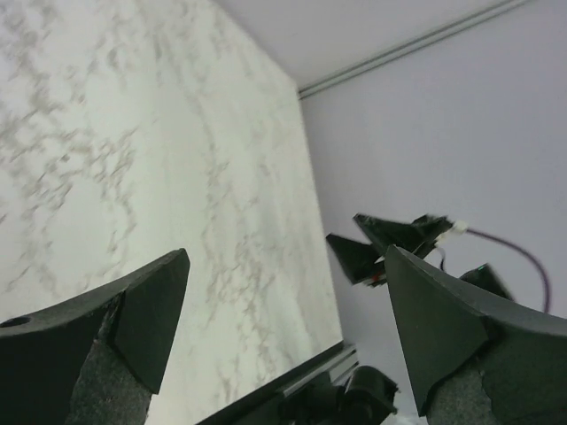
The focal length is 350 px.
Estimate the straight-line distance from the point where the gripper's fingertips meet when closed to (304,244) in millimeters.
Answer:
619

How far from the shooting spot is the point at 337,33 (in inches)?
32.22

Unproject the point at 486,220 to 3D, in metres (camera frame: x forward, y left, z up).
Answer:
(0.777, -0.447, -0.013)

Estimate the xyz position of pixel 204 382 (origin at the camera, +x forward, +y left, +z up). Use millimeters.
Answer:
(416, 102, -202)

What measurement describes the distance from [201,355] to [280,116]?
571mm

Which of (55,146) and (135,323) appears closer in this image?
(135,323)

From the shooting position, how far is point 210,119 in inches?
21.93

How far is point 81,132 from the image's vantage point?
1.146 feet

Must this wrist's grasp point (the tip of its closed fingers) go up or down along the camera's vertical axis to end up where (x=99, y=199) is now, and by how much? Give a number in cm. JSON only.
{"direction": "up", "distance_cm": 3.3}

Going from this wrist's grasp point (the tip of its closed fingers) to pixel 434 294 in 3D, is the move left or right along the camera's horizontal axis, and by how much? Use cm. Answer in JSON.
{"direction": "right", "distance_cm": 4.4}

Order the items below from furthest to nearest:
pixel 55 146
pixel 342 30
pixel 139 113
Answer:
pixel 342 30 → pixel 139 113 → pixel 55 146

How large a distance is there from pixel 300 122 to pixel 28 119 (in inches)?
27.32

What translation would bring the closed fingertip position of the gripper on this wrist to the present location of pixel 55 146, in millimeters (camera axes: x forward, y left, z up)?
(172, 216, 82)

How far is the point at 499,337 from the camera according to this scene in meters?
0.070

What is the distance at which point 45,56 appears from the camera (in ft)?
1.098

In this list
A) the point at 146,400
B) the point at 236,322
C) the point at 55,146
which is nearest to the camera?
the point at 146,400

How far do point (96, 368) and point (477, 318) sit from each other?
0.089 m

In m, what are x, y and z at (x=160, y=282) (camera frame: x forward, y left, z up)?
(0.118, 0.043, -0.023)

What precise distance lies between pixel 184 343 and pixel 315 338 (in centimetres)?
36.7

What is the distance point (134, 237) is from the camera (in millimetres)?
377

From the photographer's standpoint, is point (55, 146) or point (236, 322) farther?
point (236, 322)

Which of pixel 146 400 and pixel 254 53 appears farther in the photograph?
pixel 254 53

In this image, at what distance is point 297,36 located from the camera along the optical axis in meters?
0.814

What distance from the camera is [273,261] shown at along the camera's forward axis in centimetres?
62.8

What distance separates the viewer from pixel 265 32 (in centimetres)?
78.6

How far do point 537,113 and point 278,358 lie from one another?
743 millimetres

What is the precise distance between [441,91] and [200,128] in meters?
0.632
